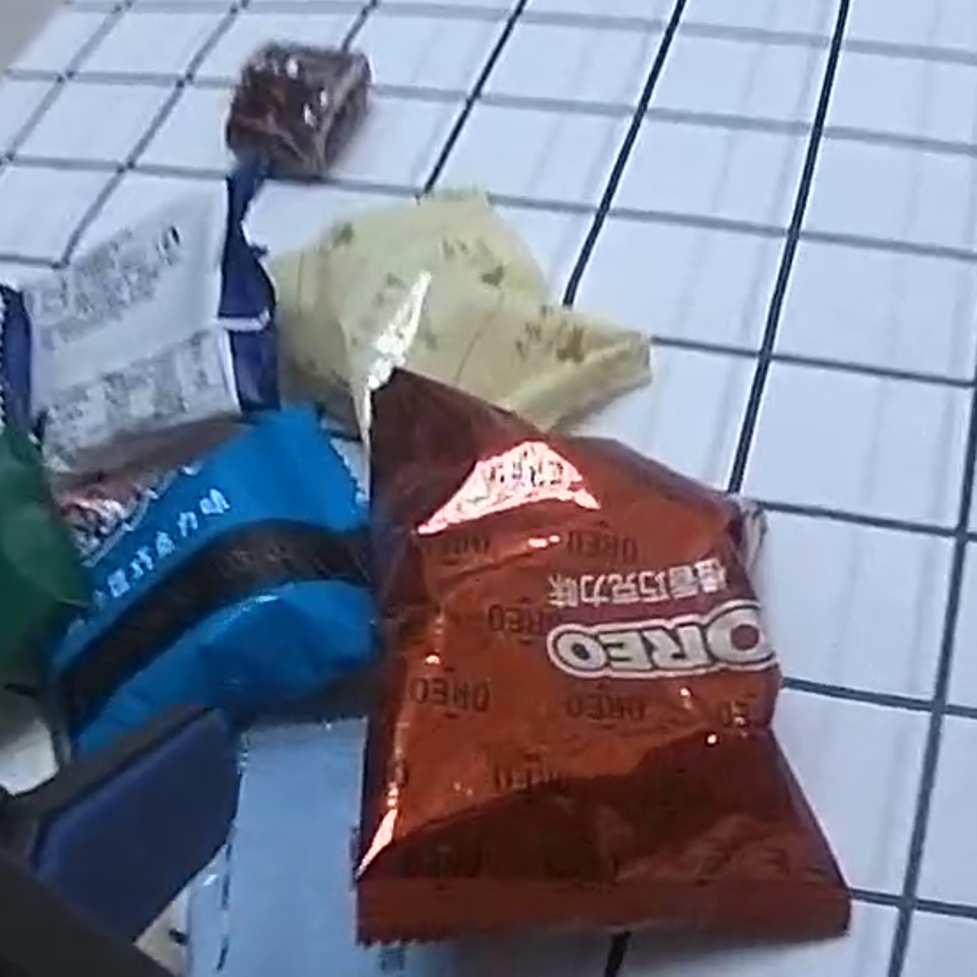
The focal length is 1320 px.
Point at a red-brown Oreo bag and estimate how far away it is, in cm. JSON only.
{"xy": [591, 692], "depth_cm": 19.4}
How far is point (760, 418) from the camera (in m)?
0.29
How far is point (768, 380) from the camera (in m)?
0.29
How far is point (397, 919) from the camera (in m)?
0.17
